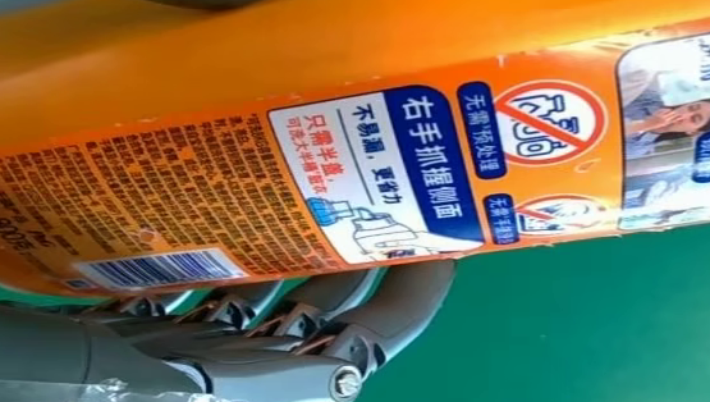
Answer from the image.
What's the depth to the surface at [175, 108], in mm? roughly 109 mm
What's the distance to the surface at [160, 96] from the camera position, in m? roughly 0.108 m
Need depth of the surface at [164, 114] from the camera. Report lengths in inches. roughly 4.3 in
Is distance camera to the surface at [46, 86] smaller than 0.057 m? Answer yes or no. no
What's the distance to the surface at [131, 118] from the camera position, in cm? roughly 11.0 cm
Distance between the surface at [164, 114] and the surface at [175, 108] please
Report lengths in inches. roughly 0.1 in
